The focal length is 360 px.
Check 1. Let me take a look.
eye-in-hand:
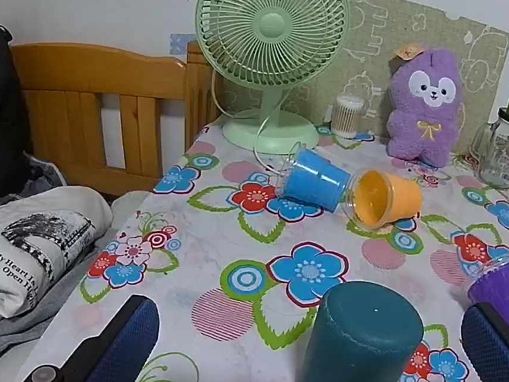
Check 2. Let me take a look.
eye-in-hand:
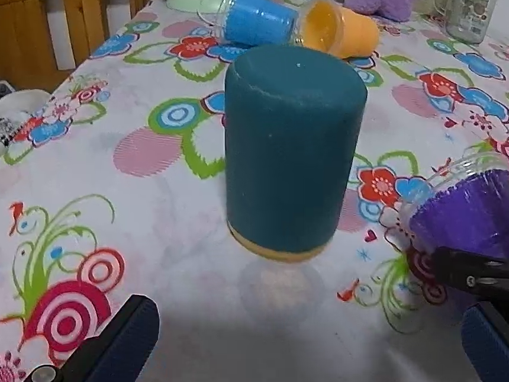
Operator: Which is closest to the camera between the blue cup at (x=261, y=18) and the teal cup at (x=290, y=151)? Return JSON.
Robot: {"result": "teal cup"}
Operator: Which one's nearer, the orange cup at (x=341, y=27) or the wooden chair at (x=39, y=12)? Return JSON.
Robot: {"result": "orange cup"}
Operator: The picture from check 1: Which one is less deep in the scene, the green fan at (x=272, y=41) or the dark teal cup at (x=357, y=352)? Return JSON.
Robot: {"result": "dark teal cup"}
